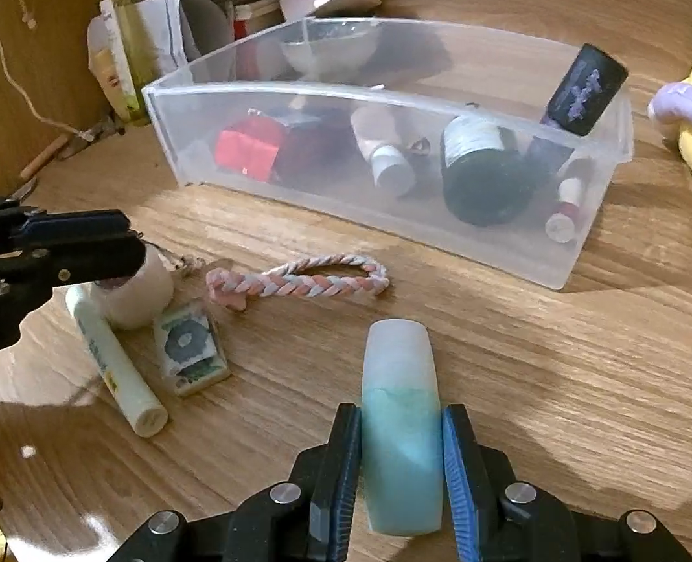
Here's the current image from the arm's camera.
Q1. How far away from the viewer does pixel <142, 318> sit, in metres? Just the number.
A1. 0.173

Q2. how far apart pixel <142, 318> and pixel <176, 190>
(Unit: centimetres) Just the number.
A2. 12.5

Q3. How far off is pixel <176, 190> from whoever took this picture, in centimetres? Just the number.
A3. 26.4

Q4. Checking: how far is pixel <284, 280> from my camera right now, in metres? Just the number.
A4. 0.154

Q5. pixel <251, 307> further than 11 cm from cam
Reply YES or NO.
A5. YES

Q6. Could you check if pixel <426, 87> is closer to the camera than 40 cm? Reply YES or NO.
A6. YES

